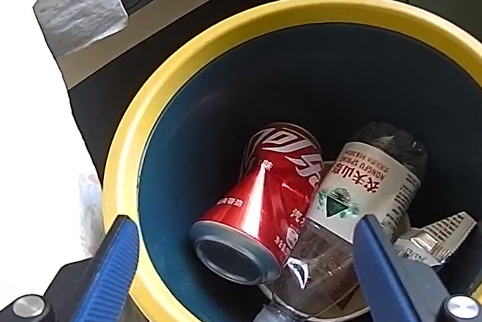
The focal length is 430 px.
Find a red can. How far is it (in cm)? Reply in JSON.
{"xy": [247, 234], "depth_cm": 24.5}
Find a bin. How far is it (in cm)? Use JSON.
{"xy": [335, 63], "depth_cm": 29.0}
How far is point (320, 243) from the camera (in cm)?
27.4
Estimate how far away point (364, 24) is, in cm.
26.7
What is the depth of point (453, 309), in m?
0.07
